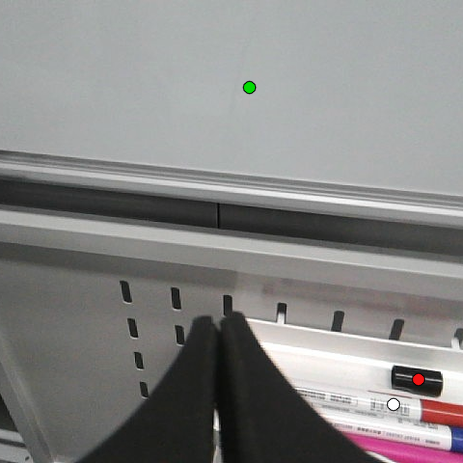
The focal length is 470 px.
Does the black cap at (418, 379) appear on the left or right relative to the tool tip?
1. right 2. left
1.
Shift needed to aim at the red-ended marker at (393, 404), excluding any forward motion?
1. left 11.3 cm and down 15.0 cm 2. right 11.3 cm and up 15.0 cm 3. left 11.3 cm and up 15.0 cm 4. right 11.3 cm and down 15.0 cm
4.
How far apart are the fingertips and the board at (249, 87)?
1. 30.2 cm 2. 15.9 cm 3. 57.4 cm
2.
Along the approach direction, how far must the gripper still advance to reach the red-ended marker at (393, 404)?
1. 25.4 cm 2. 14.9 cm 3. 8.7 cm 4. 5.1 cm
2.
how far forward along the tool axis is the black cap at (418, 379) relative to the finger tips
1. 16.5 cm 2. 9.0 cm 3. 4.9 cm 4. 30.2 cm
1.
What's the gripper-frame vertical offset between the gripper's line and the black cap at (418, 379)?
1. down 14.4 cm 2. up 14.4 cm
1.
